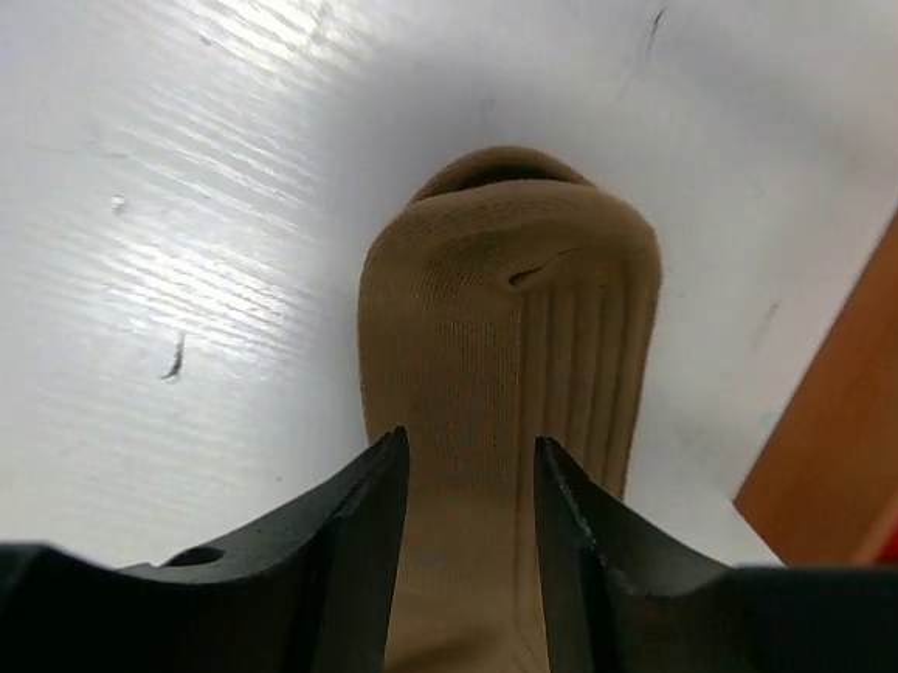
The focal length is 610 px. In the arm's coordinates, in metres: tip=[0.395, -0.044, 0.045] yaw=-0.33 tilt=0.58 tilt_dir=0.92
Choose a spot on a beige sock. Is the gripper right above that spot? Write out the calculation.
Beige sock: pixel (507, 295)
Going straight down, the gripper lands at: (459, 419)
Offset right in the image ~ 0.011 m
Offset up in the image ~ 0.035 m
Image right, in the arm's axes = (cos(yaw), sin(yaw)) = (cos(-0.33), sin(-0.33)) = (0.946, -0.324)
Image up, in the arm's axes = (-sin(yaw), cos(yaw)) = (0.324, 0.946)
Move = offset right * image right + offset up * image up = 0.011 * (0.946, -0.324) + 0.035 * (0.324, 0.946) = (0.022, 0.030) m
Goal = tip + move = (0.395, -0.044) + (0.022, 0.030) = (0.417, -0.014) m
Length of the move = sqrt(0.022**2 + 0.030**2) = 0.037 m
Lined up (within 0.02 m)? 0.037 >= 0.02, so no
